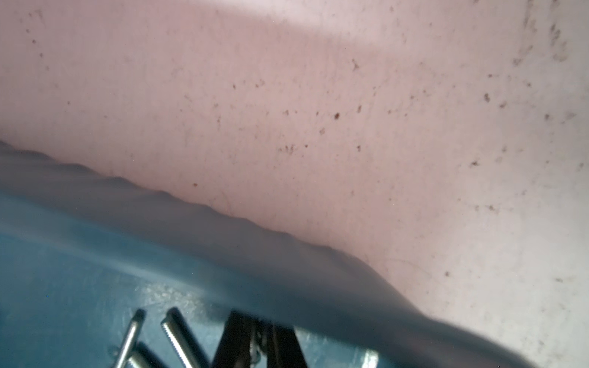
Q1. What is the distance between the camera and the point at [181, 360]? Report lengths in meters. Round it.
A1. 0.10 m from the camera.

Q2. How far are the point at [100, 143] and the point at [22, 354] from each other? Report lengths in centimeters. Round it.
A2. Around 10 cm, point to point.

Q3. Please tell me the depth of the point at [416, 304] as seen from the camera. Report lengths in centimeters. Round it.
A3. Close to 11 cm.

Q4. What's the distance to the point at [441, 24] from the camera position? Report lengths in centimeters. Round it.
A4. 10 cm from the camera.

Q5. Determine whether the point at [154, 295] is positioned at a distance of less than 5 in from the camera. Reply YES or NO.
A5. YES

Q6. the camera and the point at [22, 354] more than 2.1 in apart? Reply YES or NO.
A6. YES

